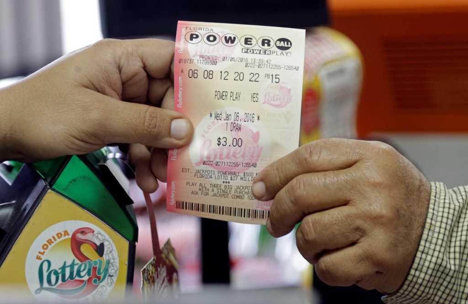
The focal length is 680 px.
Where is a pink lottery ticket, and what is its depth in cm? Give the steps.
Position in the image: (232, 115)
Edge pixels: (213, 217), (251, 25)
Size in pixels = √((251 - 213)² + (217 - 25)²) = 196 px
Actual size ≈ 12.4 cm
Distance = focal length · actual size / size in pixels = 680 · 12.4 / 196 = 43.0 cm
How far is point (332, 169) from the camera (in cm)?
40.9
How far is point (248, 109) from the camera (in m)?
0.431
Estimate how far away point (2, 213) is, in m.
0.406
